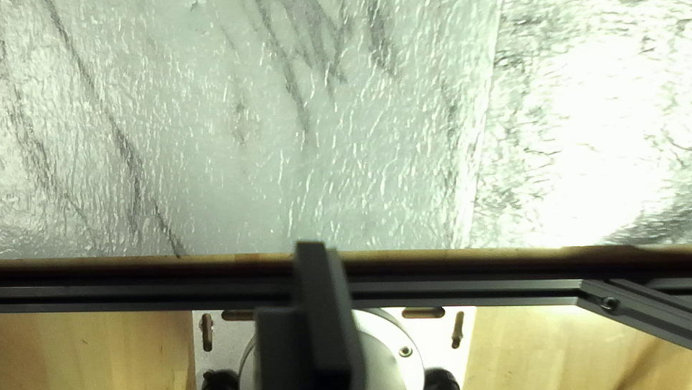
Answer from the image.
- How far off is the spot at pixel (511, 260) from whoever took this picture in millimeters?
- 518 millimetres.
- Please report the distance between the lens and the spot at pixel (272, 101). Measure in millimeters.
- 455 millimetres.
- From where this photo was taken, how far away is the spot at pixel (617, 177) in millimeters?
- 501 millimetres.
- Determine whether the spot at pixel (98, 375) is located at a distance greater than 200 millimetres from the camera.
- Yes.
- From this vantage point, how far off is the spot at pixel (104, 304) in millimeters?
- 478 millimetres.
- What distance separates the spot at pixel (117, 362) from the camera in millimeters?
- 521 millimetres.
